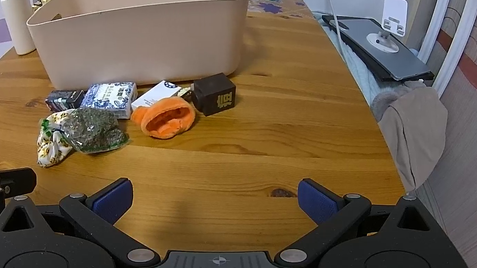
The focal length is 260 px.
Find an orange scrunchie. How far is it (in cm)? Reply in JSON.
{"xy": [171, 116], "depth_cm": 27.8}
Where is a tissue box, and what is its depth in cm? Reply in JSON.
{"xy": [113, 97], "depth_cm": 28.6}
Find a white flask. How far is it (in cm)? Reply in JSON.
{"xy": [16, 7], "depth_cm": 35.2}
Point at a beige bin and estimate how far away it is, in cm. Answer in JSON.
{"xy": [173, 25], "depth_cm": 27.2}
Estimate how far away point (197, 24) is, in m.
0.277
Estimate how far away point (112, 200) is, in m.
0.104
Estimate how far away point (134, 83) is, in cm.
31.2
